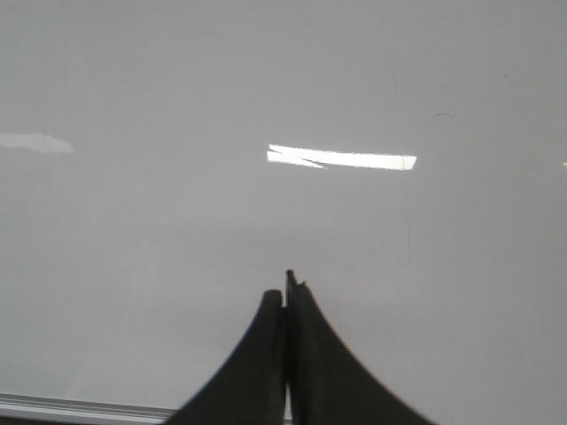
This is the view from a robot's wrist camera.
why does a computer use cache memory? It keeps frequently used data close to the processor so it can be reached faster than from main memory.
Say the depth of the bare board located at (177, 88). Approximately 33.1cm
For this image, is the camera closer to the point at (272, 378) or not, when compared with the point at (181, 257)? Yep
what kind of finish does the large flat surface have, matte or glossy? glossy, with bright reflections
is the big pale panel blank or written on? It looks blank, with no writing on it.
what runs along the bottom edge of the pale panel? a thin metallic strip
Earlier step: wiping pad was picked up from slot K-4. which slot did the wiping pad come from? slot K-4
